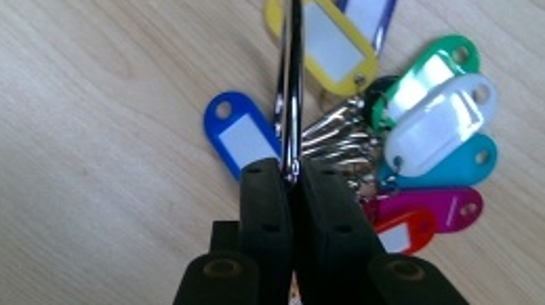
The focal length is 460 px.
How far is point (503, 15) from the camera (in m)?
0.168
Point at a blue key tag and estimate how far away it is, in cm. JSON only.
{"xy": [240, 133], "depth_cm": 16.3}
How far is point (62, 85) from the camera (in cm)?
16.5
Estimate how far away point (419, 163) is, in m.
0.163
